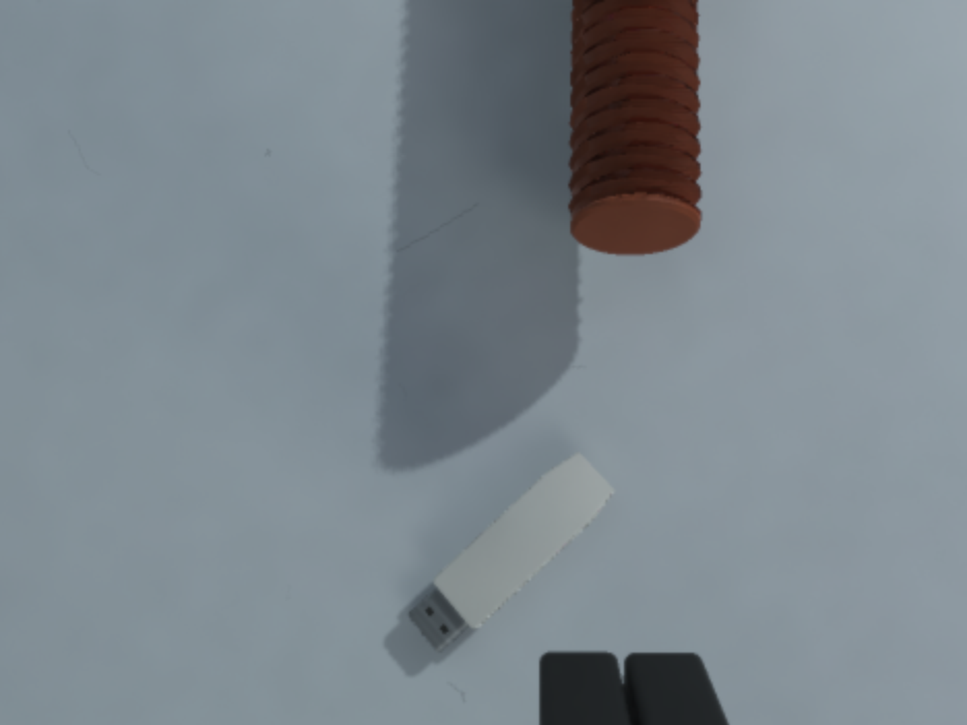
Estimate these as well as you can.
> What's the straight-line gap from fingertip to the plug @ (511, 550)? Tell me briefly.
Distance from the fingertips to the plug @ (511, 550): 34 millimetres.
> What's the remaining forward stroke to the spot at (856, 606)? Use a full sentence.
The along-axis distance from the fingertips to the spot at (856, 606) works out to 26 millimetres.
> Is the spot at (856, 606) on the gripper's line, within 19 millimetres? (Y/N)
N
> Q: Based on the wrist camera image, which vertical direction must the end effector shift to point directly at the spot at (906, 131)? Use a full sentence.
Pointing the TCP at the spot at (906, 131) means moving it in the image up.
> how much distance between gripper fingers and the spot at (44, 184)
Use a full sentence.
The spot at (44, 184) is located 148 millimetres from the end effector's fingertips.
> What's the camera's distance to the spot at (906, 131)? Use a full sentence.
Looking through the camera, the spot at (906, 131) is about 125 millimetres away.
